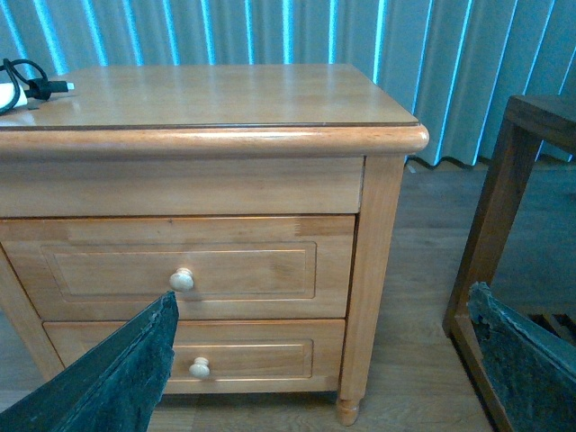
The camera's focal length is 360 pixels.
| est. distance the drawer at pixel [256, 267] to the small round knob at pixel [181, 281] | 3.2 inches |
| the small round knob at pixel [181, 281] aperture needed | 1.0 inches |
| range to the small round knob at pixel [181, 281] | 14.9 inches |
